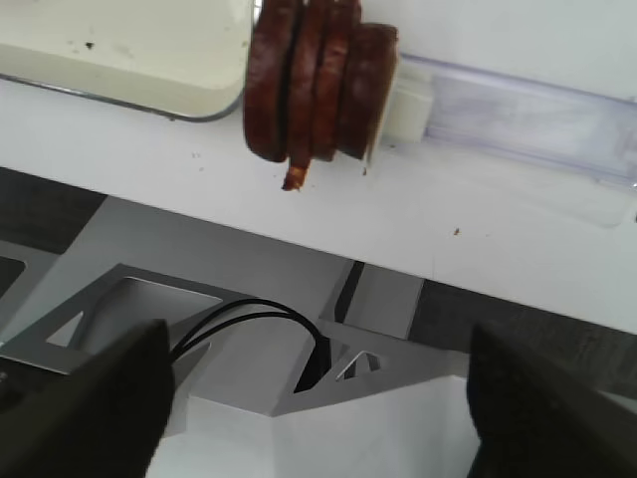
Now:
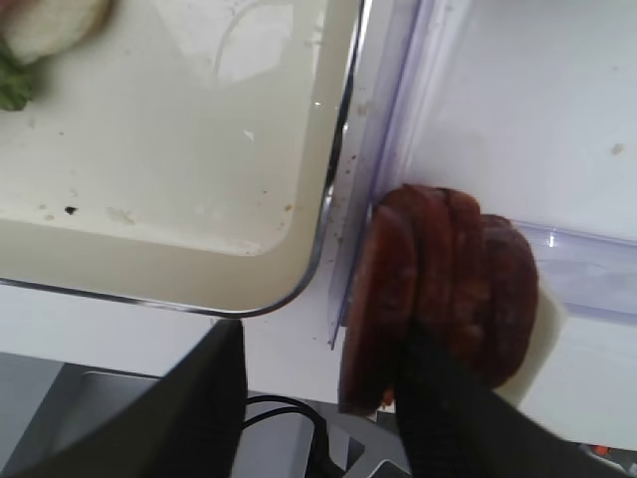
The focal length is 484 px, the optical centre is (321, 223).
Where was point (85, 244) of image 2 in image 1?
[97, 71]
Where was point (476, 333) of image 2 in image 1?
[333, 71]
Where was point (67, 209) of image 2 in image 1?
[87, 44]
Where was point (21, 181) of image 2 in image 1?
[57, 20]
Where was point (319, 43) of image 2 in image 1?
out of view
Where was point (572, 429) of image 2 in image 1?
[498, 283]
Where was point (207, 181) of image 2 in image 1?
[185, 20]
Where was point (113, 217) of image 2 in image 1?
[119, 52]
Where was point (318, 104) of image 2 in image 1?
out of view
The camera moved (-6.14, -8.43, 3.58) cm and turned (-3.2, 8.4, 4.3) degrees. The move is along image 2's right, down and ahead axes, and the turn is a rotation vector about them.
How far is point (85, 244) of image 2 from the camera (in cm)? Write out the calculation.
In image 1: (97, 71)
Lens distortion: small
With the camera's turn undone = (97, 71) rotated by (3.2, -8.4, -4.3) degrees = (-15, 48)
Disparity in y = 48 - 244 = -196 px
Pixels from centre = 48 - 223 = -175 px
Depth = (focal length * move down - pixels from centre * move ahead) / disparity = (484 * (-8.43) - (-175) * 3.58) / (-196) = (-4080.12 - (-626.5)) / (-196) = -3453.62 / (-196) = 17.6 cm
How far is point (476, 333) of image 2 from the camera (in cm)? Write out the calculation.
In image 1: (333, 71)
Lens distortion: small
With the camera's turn undone = (333, 71) rotated by (3.2, -8.4, -4.3) degrees = (248, 41)
Disparity in y = 41 - 333 = -292 px
Pixels from centre = 41 - 223 = -182 px
Depth = (focal length * move down - pixels from centre * move ahead) / disparity = (484 * (-8.43) - (-182) * 3.58) / (-292) = (-4080.12 - (-651.56)) / (-292) = -3428.56 / (-292) = 11.7 cm
